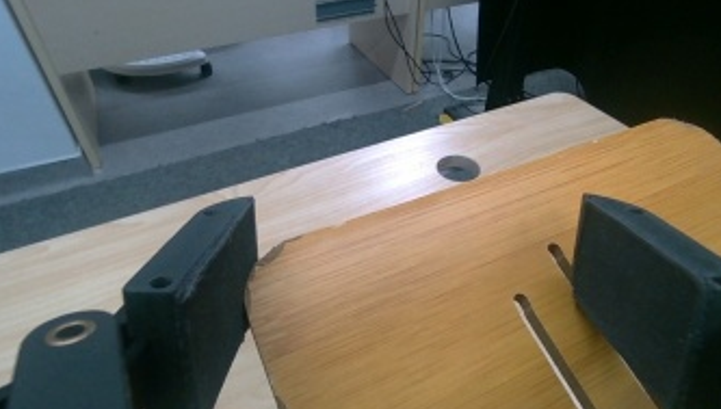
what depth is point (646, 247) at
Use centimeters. 7.0 cm
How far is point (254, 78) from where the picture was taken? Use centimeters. 194.3 cm
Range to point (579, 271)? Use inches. 3.4 in
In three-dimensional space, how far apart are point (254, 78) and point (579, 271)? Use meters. 1.989 m
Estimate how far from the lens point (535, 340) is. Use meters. 0.083 m
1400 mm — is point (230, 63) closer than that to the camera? no
